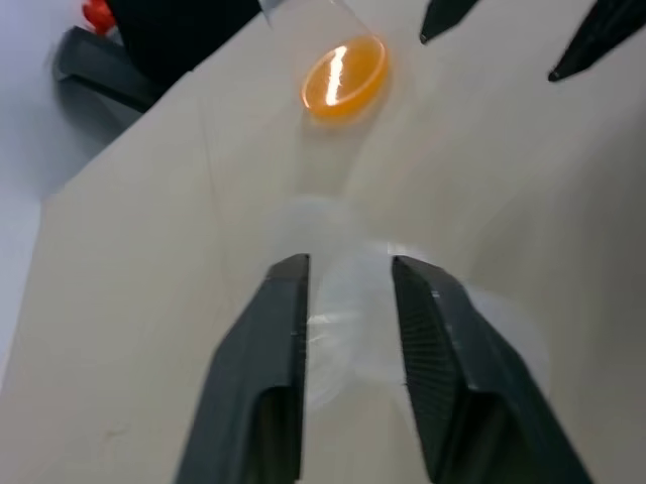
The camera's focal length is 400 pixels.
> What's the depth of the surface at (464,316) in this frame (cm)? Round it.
About 7cm from the camera.
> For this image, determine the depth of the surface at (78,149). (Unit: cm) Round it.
I'd estimate 84cm.
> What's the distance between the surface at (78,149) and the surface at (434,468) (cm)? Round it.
approx 97cm
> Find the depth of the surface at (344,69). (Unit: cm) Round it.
It's 38cm away.
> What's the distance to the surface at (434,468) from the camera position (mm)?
About 70mm.
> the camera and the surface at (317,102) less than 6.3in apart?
no
